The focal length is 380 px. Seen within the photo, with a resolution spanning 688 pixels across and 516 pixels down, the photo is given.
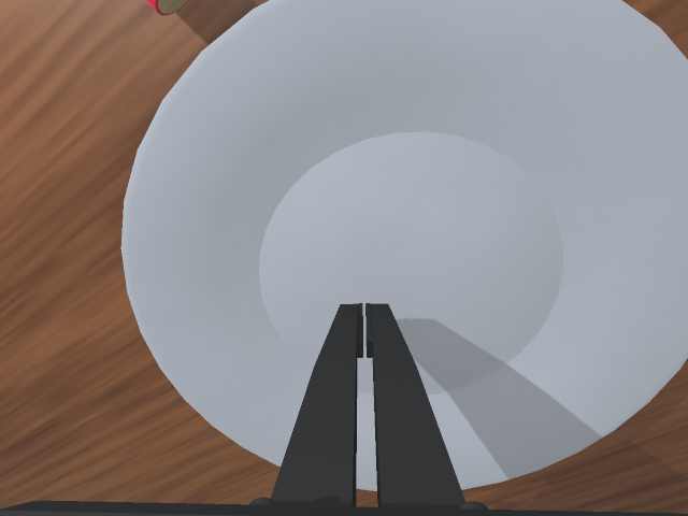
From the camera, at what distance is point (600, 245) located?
0.154 meters

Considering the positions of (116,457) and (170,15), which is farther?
(116,457)

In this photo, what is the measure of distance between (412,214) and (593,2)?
0.275 feet

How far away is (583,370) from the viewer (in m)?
0.176

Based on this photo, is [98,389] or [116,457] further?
[116,457]

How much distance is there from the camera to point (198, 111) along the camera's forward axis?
0.418 feet

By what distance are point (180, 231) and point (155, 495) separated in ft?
0.675

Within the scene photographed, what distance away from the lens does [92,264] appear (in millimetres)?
179

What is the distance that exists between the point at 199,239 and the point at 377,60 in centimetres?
9.5

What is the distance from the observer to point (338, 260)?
16.7 cm

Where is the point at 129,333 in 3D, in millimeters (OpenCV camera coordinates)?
(-109, 39, 196)

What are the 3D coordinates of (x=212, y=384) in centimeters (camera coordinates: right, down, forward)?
(-6.3, 6.0, 18.3)

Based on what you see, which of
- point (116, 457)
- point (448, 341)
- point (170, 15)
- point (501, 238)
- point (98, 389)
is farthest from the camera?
point (116, 457)

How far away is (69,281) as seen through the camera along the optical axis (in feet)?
0.603

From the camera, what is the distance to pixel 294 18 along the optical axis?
11.3 cm

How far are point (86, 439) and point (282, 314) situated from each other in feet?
0.528

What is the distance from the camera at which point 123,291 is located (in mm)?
185
